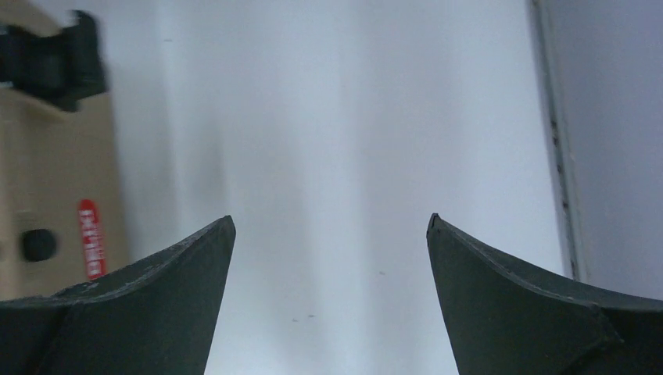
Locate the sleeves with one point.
Not in this picture.
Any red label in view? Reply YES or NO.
YES.
